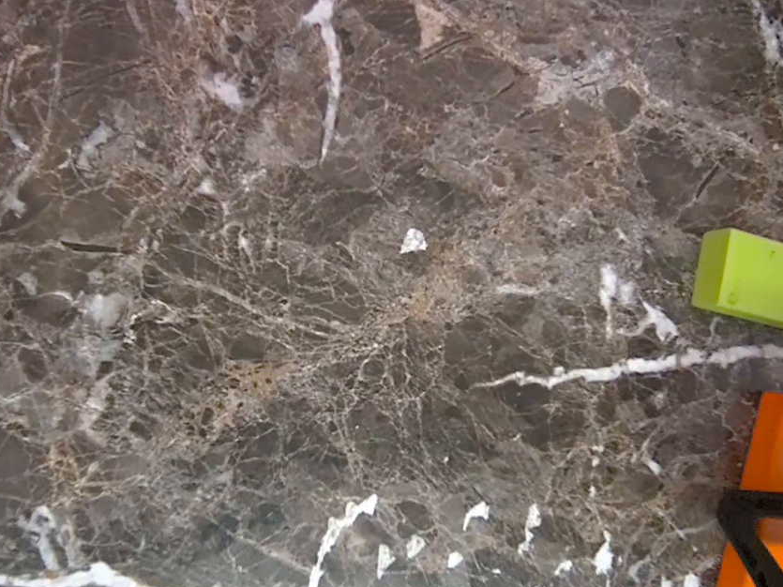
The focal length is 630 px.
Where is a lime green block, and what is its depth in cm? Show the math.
Location: (768, 282)
Edges: (760, 322), (778, 242)
Size in the image = sqrt((778 - 760)**2 + (322 - 242)**2) = 82 px
Physical size ~ 3.1 cm
Distance = focal length * physical size / size in the image = 630 * 3.1 / 82 = 23.8 cm
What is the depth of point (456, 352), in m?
0.242
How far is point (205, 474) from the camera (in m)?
0.222
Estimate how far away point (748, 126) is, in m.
0.269
